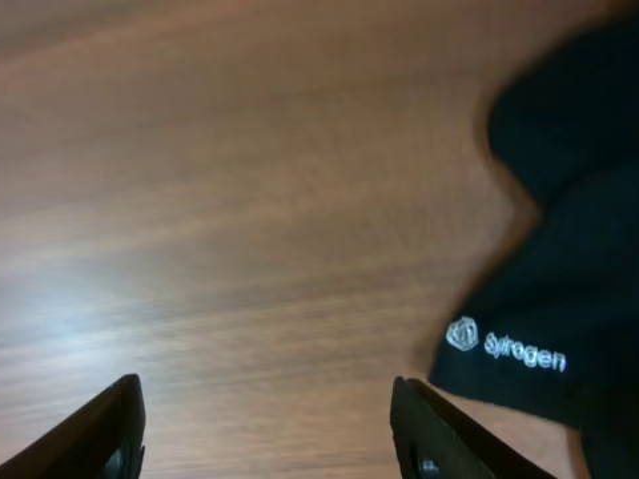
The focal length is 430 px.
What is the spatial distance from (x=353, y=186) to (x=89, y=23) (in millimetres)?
237

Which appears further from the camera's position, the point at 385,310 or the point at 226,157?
the point at 226,157

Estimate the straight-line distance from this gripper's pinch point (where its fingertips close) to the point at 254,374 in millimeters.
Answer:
183

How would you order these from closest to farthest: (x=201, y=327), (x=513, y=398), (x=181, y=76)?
(x=513, y=398) → (x=201, y=327) → (x=181, y=76)

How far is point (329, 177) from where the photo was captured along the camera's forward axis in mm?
282

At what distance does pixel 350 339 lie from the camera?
267mm

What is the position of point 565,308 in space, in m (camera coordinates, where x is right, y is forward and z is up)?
(0.136, 0.254, -0.038)

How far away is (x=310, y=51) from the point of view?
295 mm

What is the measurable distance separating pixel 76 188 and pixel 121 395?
0.267 metres

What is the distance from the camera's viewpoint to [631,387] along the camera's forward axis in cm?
24.9

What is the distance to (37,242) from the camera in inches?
11.46

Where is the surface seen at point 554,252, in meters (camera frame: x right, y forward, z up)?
(0.133, 0.260, -0.007)

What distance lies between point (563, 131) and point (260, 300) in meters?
0.206

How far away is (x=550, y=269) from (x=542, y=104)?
0.097m

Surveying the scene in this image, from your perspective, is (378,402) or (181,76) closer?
(378,402)

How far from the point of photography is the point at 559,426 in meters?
0.252

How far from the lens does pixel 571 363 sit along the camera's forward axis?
0.250 meters

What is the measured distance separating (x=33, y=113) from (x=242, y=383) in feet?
0.834

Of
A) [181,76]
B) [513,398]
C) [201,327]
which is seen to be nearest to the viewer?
[513,398]

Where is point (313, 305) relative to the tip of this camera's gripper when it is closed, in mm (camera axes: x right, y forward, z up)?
(5, 177, -7)

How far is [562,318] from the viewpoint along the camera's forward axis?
0.253 meters

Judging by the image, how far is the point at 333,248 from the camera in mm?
275

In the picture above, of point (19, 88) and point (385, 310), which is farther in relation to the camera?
point (19, 88)

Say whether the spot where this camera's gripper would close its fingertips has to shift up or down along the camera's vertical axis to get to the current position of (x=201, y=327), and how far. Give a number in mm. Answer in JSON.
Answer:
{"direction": "down", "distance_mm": 23}

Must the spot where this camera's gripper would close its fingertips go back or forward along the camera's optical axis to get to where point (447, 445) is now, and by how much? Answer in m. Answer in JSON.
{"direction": "back", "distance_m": 0.024}

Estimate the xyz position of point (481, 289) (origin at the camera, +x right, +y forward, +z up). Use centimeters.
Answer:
(9.4, 26.3, -2.9)

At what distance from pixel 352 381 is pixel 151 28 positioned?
28.5cm
